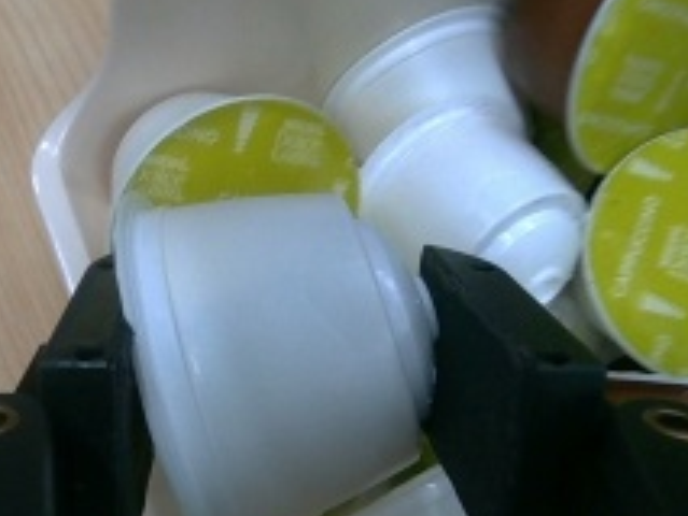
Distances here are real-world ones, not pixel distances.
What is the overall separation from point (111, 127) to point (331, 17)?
0.053 metres

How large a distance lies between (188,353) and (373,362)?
0.023 m

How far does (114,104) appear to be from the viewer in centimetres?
13.9

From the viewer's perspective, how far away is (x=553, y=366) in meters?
0.078

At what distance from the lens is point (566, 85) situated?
15.1cm

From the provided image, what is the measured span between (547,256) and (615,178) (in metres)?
0.024

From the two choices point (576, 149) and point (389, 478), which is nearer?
point (389, 478)

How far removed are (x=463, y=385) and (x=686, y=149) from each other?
0.100 meters

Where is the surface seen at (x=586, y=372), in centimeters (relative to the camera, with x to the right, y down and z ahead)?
(2.4, 1.2, 7.7)

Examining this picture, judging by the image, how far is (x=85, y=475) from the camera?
0.072 metres

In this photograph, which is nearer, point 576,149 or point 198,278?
point 198,278

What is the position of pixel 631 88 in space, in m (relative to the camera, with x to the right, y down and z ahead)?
(0.057, -0.034, 0.155)

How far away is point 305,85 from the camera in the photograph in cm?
17.0

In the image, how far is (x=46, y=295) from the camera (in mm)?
182

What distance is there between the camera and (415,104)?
0.542 ft

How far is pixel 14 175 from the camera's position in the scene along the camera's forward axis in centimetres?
19.1

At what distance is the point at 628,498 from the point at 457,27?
0.426ft

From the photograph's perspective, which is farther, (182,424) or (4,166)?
(4,166)

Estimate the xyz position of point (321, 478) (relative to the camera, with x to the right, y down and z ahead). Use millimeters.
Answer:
(-3, 28, 89)

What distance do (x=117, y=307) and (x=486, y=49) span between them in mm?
122

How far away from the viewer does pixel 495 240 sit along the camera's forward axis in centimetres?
14.7

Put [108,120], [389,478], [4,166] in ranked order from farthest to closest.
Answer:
1. [4,166]
2. [108,120]
3. [389,478]

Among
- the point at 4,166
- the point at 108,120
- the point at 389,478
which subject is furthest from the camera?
the point at 4,166
